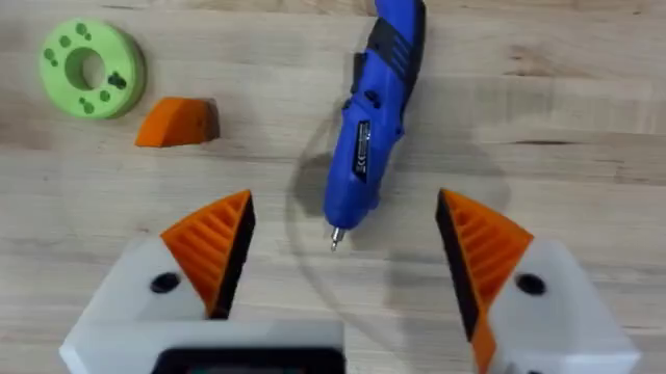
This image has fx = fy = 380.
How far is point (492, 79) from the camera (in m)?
0.34
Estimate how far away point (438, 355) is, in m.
0.38
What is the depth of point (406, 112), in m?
0.35
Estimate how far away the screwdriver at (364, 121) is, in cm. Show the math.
True span ≈ 5.3 cm
Endpoints: (341, 116), (403, 130)
Span in the image = √((403 − 341)² + (130 − 116)²) = 64 px
Distance from the camera = focal length × true span ÷ span in the image = 380 × 5.3 ÷ 64 = 31.5 cm
